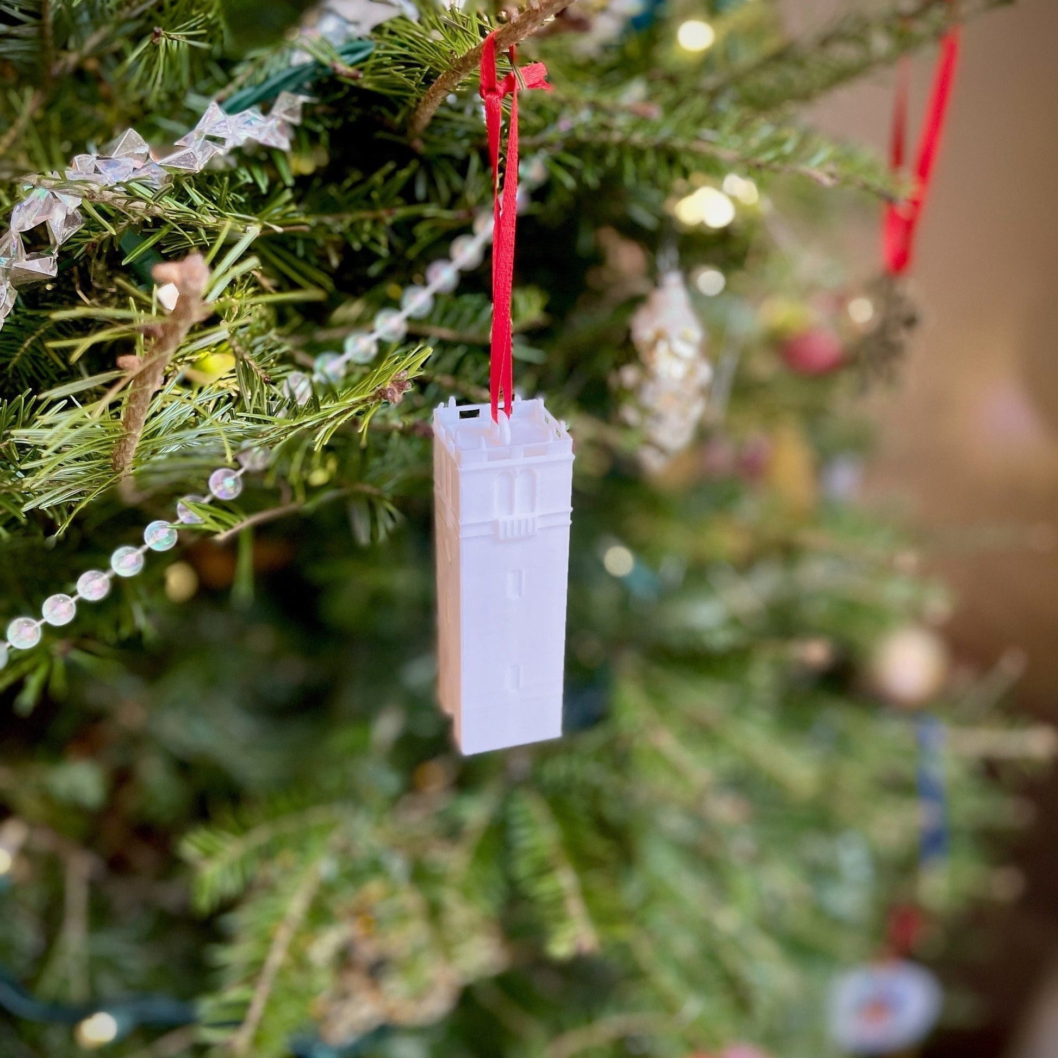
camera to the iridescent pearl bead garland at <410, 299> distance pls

approximately 339 millimetres

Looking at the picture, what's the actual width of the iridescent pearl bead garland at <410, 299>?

approximately 9 millimetres

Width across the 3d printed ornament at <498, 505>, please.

approximately 32 millimetres

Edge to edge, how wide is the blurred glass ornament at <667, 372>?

approximately 27 millimetres

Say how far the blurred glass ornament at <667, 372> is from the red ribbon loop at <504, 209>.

approximately 104 millimetres

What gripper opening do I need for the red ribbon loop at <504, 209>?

approximately 5 millimetres

